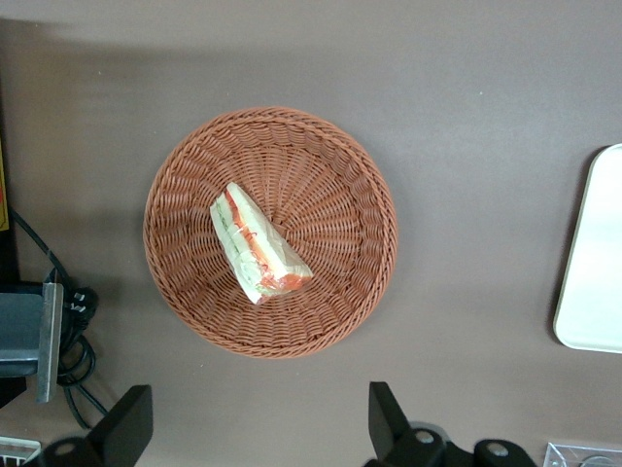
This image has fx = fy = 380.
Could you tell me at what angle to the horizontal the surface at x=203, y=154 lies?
63°
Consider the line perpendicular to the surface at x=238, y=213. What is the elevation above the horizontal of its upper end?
46°
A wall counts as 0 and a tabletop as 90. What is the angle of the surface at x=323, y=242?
87°
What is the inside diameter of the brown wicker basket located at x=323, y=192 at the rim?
27.6 cm
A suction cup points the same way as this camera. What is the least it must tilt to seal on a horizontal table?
9°
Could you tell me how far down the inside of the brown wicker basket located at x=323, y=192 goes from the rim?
4.4 cm
